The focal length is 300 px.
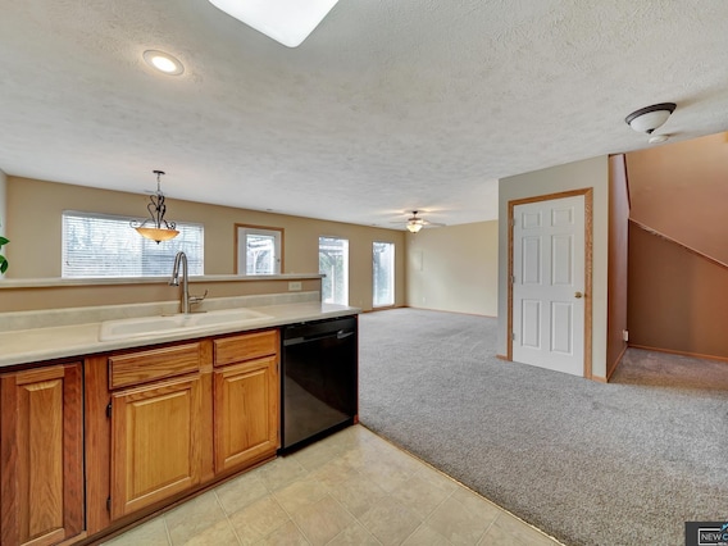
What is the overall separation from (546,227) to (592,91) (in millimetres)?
1720

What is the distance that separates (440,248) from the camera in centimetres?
782

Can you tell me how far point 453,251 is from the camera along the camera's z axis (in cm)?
756

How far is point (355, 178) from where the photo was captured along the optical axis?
381 centimetres

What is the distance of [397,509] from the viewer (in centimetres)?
148

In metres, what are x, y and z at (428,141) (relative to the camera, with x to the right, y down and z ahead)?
(0.59, -1.18, 2.69)

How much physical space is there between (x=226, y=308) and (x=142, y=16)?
63.9 inches

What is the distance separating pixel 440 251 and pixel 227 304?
21.1 feet

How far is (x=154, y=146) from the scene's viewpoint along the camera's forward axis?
9.25ft

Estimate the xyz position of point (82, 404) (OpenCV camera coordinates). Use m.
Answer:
(-1.16, 0.54, 1.26)

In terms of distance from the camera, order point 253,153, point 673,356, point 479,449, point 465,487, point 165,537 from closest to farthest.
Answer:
point 165,537 < point 465,487 < point 479,449 < point 253,153 < point 673,356

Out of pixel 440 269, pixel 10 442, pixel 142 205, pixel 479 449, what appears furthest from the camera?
pixel 440 269

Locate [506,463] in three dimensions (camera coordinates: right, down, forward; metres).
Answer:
(0.87, 1.15, 1.79)

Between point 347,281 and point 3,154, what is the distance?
18.1 feet

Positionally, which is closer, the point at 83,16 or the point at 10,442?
the point at 10,442

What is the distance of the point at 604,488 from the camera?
157 cm

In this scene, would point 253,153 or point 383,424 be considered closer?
point 383,424

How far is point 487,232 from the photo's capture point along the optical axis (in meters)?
6.93

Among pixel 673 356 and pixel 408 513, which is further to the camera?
pixel 673 356

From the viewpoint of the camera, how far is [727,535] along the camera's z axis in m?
1.31

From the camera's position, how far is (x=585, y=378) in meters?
3.07

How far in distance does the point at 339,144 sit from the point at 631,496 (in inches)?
122

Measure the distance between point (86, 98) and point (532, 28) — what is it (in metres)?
2.70
